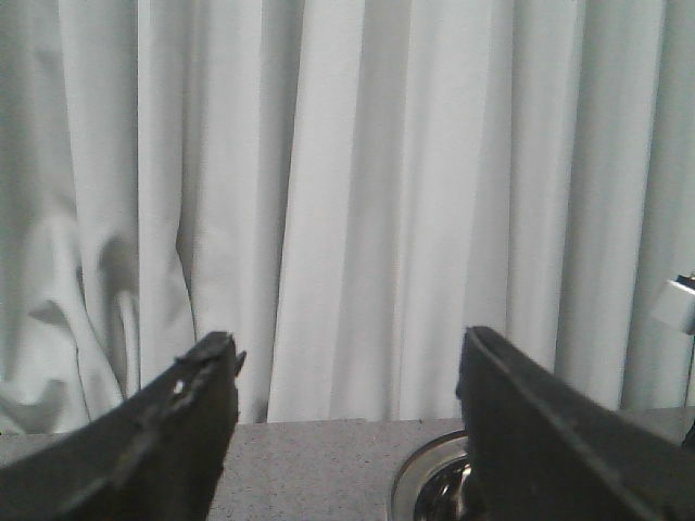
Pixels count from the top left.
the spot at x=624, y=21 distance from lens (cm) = 72.7
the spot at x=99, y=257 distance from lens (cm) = 64.1
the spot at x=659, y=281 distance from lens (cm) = 79.9
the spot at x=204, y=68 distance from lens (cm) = 65.4
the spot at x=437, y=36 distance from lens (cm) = 66.9
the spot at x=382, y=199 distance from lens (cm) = 70.1
